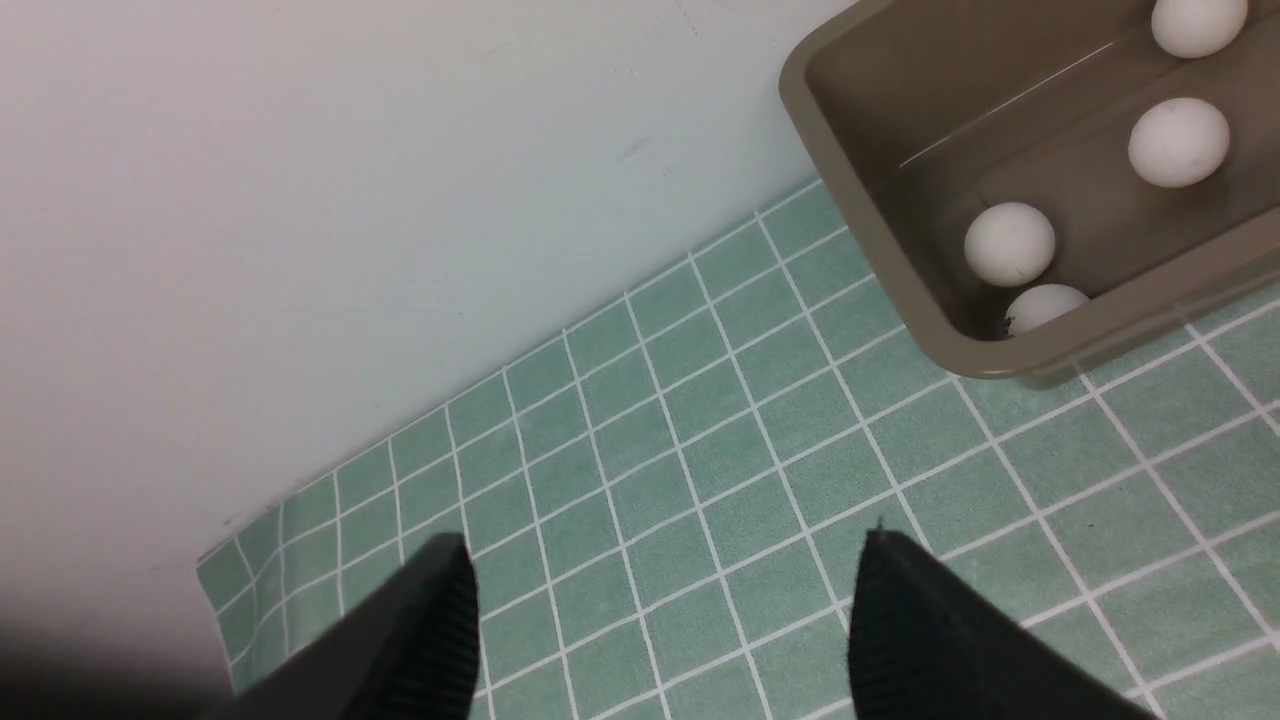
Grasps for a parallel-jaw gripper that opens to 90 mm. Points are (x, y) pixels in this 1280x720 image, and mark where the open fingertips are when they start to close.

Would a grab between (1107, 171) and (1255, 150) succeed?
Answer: Yes

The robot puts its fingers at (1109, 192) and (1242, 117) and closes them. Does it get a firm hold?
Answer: Yes

